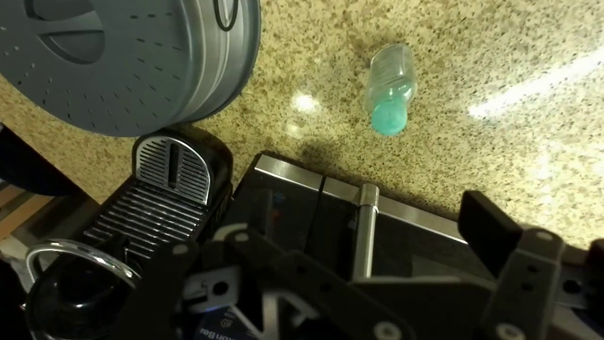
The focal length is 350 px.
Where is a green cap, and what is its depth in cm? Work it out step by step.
Pixel: (389, 118)
Edges: (389, 97), (389, 135)
Apparent span = 135 - 97 = 38 px
Physical span ≈ 2.5 cm
Depth = focal length * physical span / apparent span = 350 * 2.5 / 38 = 23.0 cm
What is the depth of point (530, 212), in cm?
37.7
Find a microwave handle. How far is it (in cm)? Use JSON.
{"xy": [366, 232], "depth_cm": 28.9}
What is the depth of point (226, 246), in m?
0.111
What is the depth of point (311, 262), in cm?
9.5
